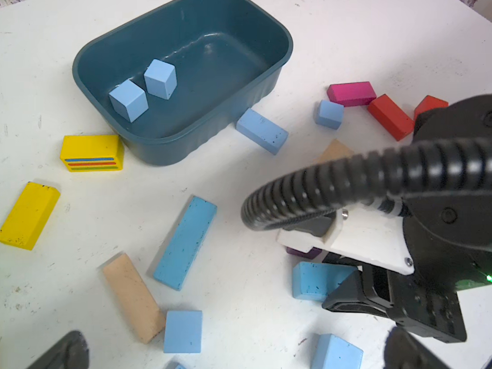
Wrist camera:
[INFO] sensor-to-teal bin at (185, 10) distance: 40.6 centimeters
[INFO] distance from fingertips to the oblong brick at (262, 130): 29.2 centimeters
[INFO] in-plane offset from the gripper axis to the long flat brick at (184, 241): 5.3 centimeters left and 10.3 centimeters down
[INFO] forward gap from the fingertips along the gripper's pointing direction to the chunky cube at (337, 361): 9.4 centimeters
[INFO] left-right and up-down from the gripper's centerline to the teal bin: 7.0 centimeters left and 9.0 centimeters up
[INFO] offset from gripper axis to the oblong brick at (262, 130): 3.0 centimeters right and 3.4 centimeters down
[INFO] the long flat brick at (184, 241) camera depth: 29.8 centimeters
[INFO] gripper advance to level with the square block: 10.4 centimeters
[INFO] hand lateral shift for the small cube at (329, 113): 11.9 centimeters right
